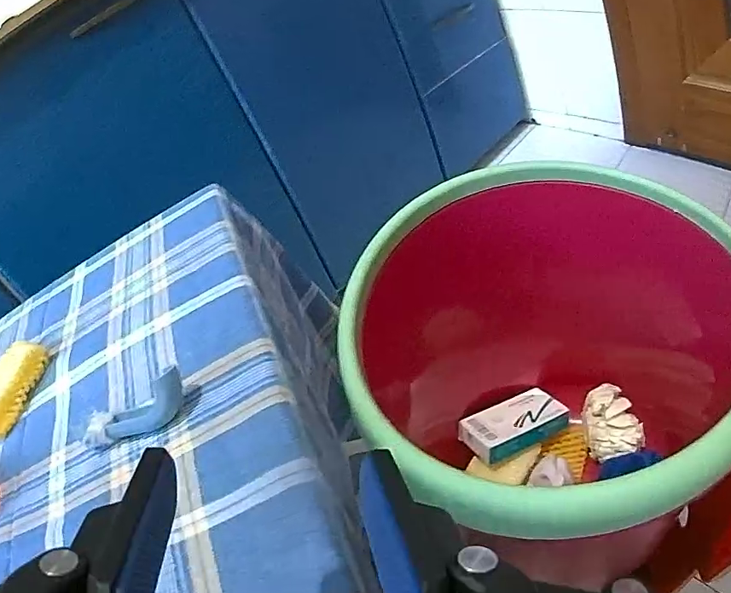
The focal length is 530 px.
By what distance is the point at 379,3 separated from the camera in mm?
921

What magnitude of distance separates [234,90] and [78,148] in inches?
10.70

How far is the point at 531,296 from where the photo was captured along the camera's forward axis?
398 mm

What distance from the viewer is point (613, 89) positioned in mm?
1120

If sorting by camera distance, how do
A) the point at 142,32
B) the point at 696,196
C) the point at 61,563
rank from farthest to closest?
the point at 696,196
the point at 142,32
the point at 61,563

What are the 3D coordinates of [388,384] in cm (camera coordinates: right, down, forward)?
(1.5, 5.4, 32.0)

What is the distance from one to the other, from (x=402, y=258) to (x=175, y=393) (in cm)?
16.4

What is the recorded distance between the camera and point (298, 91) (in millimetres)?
867

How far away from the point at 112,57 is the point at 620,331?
2.345 feet

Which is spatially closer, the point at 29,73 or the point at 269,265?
the point at 269,265

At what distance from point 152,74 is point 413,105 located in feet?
1.861

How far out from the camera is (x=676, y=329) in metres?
0.328

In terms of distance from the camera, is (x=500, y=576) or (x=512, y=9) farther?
(x=512, y=9)

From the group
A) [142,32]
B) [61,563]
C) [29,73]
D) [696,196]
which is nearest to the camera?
[61,563]

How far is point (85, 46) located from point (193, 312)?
539mm

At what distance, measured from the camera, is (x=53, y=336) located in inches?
14.30

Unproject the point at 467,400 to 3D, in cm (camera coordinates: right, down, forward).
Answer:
(9.3, 9.1, 45.4)

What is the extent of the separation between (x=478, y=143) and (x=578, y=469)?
3.261 feet

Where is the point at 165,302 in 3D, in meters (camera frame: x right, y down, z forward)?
(-0.135, 0.003, 0.337)

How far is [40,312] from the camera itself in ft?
1.339

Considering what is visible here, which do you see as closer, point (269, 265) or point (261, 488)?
point (261, 488)

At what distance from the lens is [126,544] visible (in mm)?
76

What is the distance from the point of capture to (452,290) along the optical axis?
377 mm
